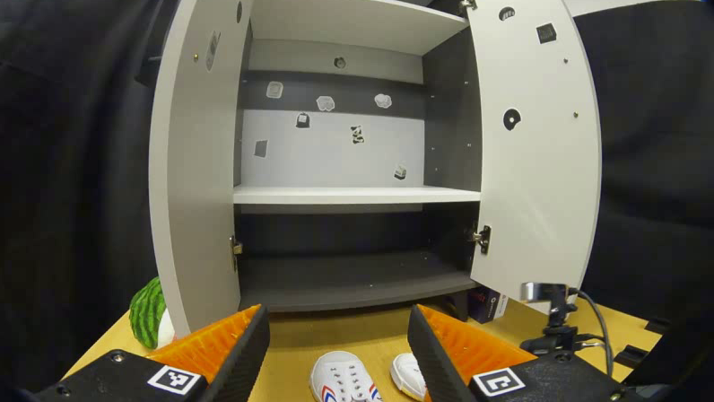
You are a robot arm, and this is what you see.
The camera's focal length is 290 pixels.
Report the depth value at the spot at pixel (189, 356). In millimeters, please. ~85 millimeters.
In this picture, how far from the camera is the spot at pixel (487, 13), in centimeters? ~40.6 centimeters.
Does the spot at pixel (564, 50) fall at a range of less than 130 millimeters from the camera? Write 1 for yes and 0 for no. 0
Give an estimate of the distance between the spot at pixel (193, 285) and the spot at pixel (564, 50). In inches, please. ~21.2 inches.
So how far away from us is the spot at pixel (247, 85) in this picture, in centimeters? ~57.4 centimeters.
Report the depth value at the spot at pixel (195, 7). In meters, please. ~0.136 meters.
